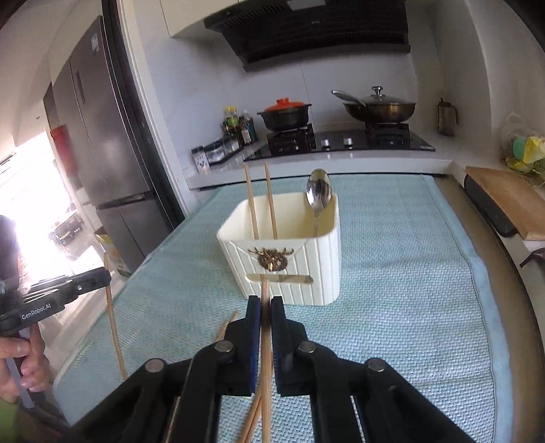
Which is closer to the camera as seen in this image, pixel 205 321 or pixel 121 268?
pixel 205 321

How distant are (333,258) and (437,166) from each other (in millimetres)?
584

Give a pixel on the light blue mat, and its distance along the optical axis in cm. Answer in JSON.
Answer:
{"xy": [396, 282], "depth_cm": 31.0}

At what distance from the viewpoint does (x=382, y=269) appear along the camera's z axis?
0.338 meters

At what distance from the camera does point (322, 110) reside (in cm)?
112.8

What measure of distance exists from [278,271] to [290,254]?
1.43 inches

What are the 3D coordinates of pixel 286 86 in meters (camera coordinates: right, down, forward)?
(0.086, -0.766, 1.106)

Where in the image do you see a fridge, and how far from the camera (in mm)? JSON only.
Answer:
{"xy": [96, 135], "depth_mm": 887}

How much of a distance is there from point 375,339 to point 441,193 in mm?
483

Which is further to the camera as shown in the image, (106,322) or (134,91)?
(134,91)

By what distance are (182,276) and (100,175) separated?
1.123 meters

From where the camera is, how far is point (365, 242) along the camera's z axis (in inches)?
16.21

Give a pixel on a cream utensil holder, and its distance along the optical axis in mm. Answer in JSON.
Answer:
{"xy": [286, 264], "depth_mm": 277}

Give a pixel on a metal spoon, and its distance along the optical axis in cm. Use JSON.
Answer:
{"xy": [319, 194], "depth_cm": 33.5}

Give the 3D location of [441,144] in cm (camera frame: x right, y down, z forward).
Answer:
(67.9, -32.6, 67.9)

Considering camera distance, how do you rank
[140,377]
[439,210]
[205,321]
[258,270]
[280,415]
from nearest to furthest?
[140,377]
[280,415]
[258,270]
[205,321]
[439,210]

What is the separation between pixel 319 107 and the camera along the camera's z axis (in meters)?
1.121

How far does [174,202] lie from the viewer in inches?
36.75

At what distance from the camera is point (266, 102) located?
1191 millimetres

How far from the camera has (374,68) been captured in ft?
2.926

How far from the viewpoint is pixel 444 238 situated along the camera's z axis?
1.174 feet
